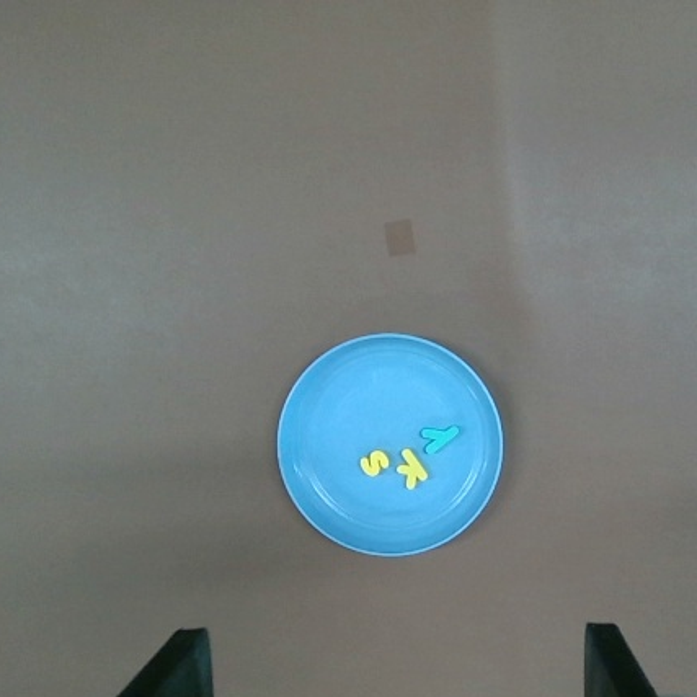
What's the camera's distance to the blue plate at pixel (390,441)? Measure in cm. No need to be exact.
About 57 cm

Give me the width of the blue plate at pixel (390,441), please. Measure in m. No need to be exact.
About 0.20 m

